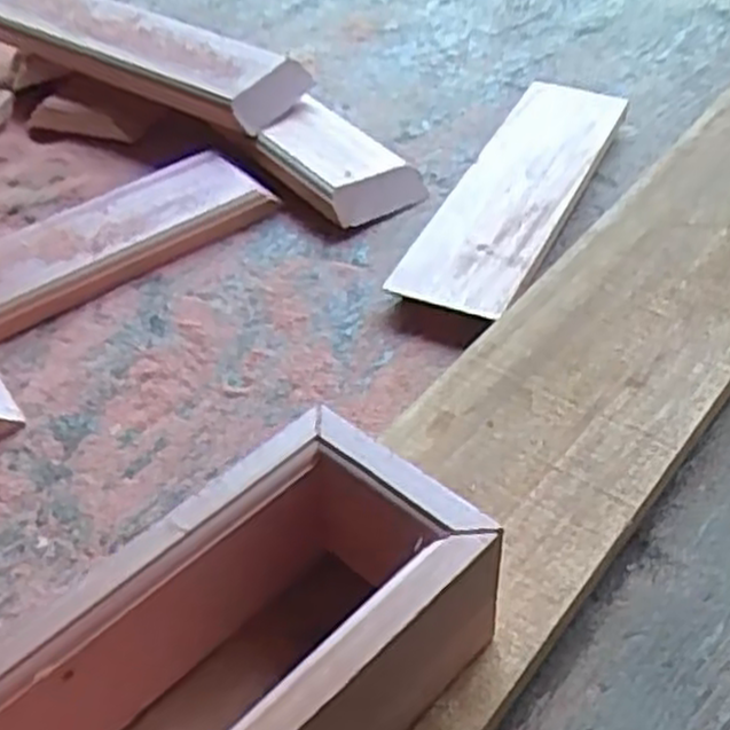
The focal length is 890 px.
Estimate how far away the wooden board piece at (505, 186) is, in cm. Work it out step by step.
Edges: (595, 92), (437, 306)
Actual span ≈ 26.2 cm
Span in pixels = √((595 − 437)² + (306 − 92)²) = 266 px
Distance = focal length × actual span ÷ span in pixels = 890 × 26.2 ÷ 266 = 87.7 cm
